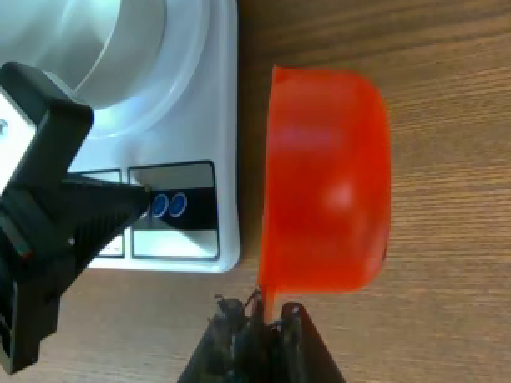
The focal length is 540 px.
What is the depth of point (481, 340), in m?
0.238
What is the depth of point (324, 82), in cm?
10.8
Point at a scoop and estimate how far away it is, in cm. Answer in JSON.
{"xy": [326, 233], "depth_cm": 9.6}
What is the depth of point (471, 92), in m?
0.258
